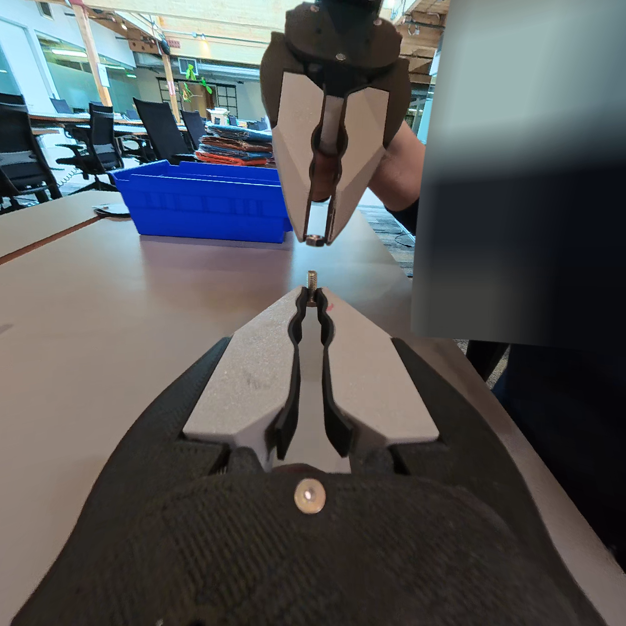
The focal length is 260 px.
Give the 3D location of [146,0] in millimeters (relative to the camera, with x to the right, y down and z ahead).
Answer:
(-3060, -5733, 4819)

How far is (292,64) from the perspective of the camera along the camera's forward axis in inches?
6.12

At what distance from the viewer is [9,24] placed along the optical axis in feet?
15.568

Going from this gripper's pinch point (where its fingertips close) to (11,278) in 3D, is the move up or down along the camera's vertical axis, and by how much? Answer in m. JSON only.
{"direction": "up", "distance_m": 0.028}

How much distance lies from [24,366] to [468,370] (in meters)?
0.398

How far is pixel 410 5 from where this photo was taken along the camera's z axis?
4.403 meters

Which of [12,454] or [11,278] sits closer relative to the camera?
[12,454]

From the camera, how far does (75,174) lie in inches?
143.47

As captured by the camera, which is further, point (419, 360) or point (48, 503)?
point (48, 503)

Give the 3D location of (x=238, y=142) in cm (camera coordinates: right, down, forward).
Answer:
(-42.1, -96.8, 149.0)

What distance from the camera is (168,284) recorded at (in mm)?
348

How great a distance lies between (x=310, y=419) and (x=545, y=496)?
0.522 ft

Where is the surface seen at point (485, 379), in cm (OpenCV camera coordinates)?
(35.2, 13.5, 53.6)

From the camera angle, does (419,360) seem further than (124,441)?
Yes

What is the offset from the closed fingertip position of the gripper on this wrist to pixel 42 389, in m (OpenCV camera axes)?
(-0.210, 0.074, 0.052)

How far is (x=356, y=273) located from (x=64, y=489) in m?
0.382

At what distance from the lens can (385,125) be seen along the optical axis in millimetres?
152

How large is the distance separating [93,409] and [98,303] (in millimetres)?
159

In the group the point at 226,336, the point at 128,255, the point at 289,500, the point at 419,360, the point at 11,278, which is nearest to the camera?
the point at 289,500

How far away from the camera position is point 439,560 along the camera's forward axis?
0.042m

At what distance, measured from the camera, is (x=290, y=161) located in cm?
14.0

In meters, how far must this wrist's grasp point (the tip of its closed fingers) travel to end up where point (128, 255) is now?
0.393

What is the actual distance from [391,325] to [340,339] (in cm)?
23.3

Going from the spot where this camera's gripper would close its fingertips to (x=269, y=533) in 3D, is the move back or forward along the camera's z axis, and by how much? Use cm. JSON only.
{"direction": "back", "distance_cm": 10.8}

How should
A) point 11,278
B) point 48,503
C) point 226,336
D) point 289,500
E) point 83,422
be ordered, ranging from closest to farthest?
point 289,500, point 48,503, point 83,422, point 226,336, point 11,278

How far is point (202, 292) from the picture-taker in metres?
0.339

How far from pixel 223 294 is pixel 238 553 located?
319 millimetres
